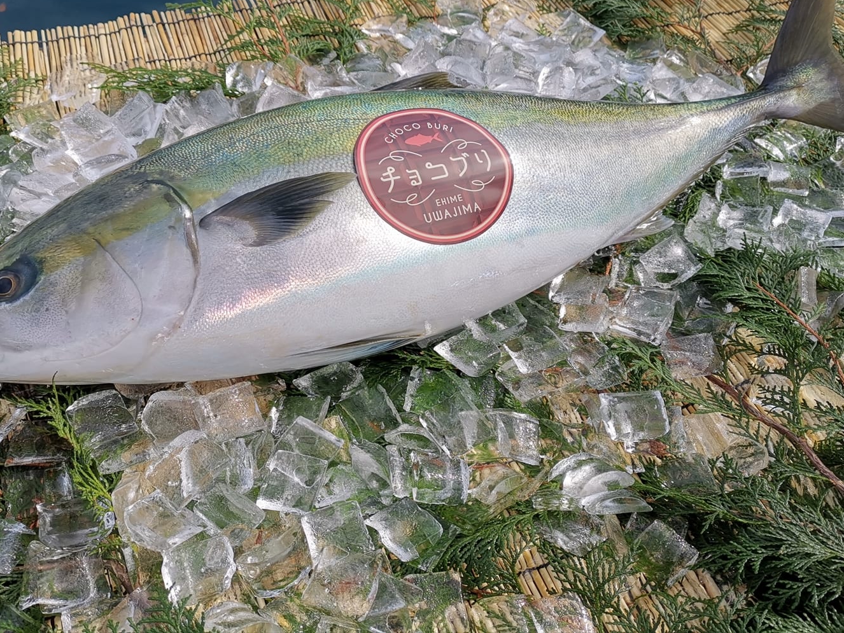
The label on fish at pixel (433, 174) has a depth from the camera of 20 inches.
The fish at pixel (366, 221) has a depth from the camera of 19 inches.
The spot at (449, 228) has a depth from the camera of 20 inches.
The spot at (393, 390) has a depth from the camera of 23 inches.
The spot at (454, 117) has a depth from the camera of 21 inches.
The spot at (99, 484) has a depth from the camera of 20 inches.
